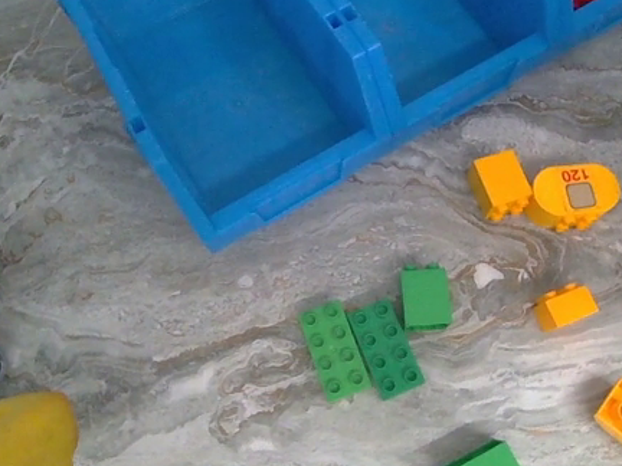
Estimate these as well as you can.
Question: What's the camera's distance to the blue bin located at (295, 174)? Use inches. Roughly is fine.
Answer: The blue bin located at (295, 174) sits 15 in from the camera.

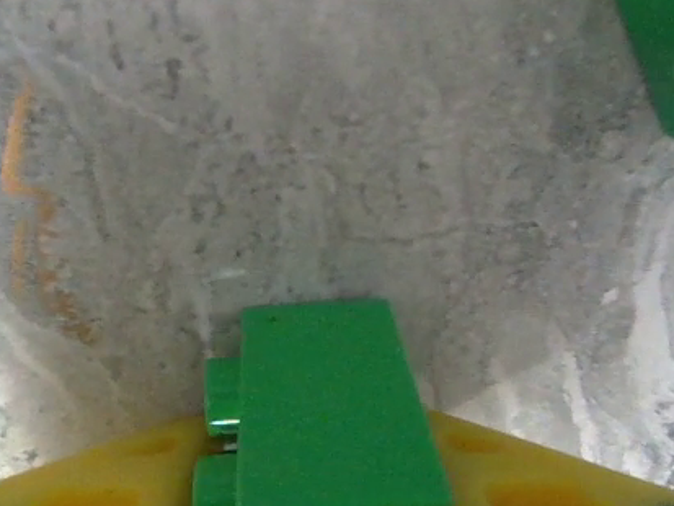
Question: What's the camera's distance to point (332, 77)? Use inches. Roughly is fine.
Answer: Point (332, 77) sits 3 in from the camera.

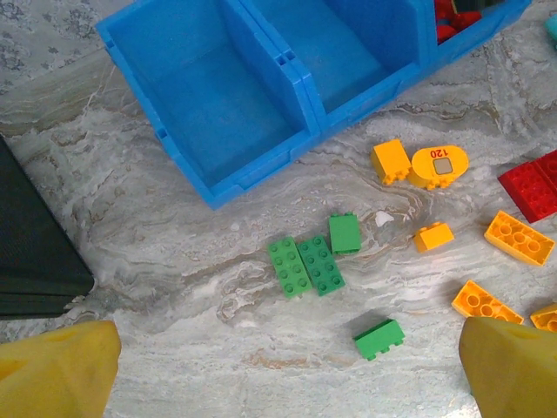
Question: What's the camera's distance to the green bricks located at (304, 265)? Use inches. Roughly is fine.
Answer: The green bricks located at (304, 265) sits 15 in from the camera.

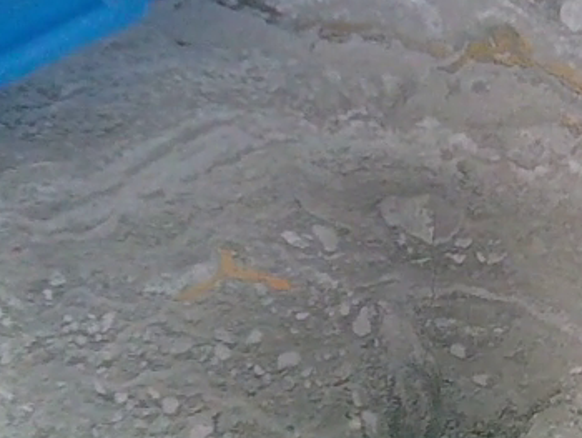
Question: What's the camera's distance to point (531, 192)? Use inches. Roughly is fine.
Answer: Point (531, 192) sits 4 in from the camera.

